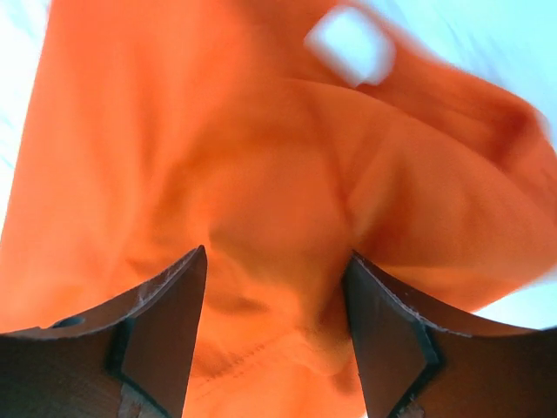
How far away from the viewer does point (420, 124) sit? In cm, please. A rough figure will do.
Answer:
Approximately 12 cm.
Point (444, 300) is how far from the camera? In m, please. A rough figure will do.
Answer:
It's roughly 0.13 m from the lens.
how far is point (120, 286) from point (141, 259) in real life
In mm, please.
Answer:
Looks like 23 mm.
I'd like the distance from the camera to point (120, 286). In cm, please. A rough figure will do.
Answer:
That's 17 cm.
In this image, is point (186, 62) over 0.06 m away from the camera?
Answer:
Yep
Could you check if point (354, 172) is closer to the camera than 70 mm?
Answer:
Nope
